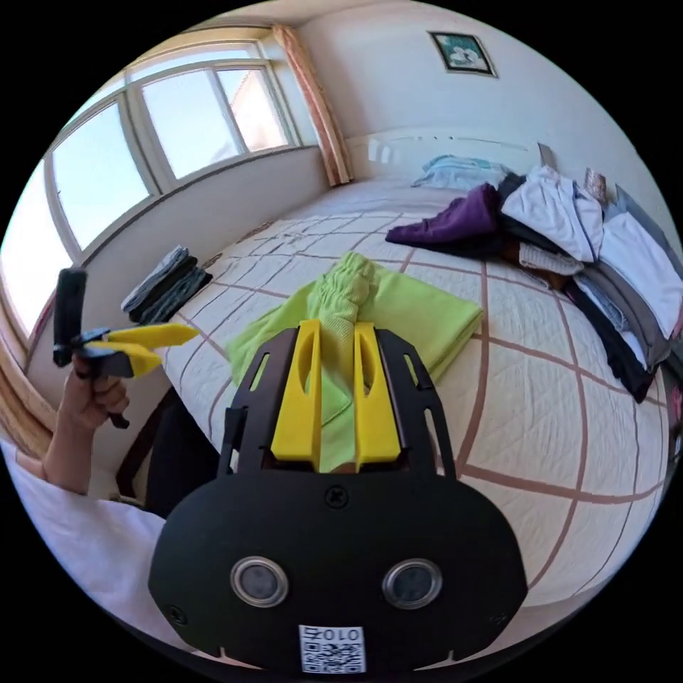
Comparing how far pixel (256, 195) and pixel (345, 229) are from the camera, the nearer is pixel (345, 229).
Of pixel (489, 358) and pixel (408, 422), the shallower in depth is pixel (408, 422).
Pixel (223, 231) lies at roughly 1039 millimeters from the camera.
In this image, the depth of pixel (302, 190) is roughly 1387 millimeters.
Pixel (402, 410) has a depth from the camera of 72 millimeters.
In the real scene, pixel (345, 229) and pixel (489, 358) are separated by 691 millimeters, point to point.
